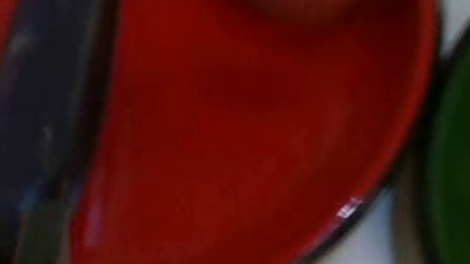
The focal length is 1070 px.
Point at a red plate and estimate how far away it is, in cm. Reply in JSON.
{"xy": [253, 131], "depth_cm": 39.8}
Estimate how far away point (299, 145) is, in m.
0.39
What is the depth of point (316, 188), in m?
0.38
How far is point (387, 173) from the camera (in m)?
0.35
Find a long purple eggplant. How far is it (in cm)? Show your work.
Pixel: (36, 138)
Edge pixels: (14, 18), (112, 44)
Size in pixels = sqrt((112 - 14)^2 + (44 - 18)^2) = 101 px
Actual size ≈ 3.8 cm
Distance = focal length * actual size / size in pixels = 1070 * 3.8 / 101 = 40.3 cm
